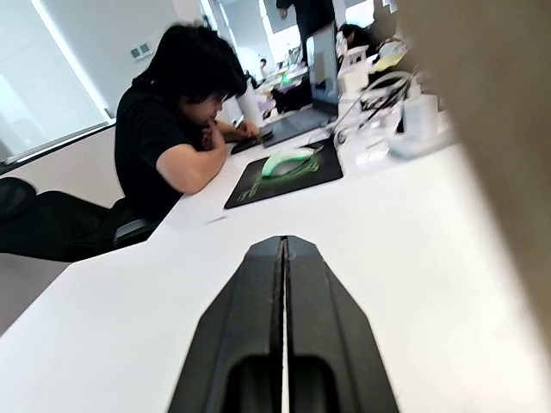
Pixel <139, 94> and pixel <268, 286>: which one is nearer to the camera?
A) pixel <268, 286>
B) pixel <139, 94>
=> A) pixel <268, 286>
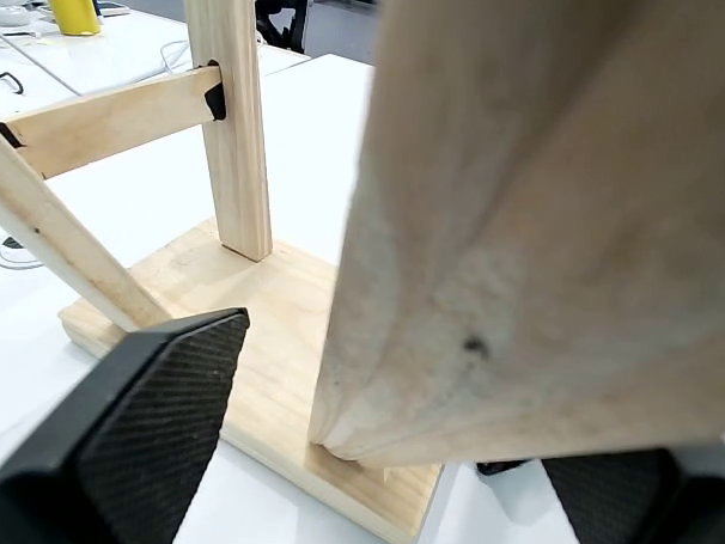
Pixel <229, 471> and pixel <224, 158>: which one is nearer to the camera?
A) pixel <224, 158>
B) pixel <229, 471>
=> B) pixel <229, 471>
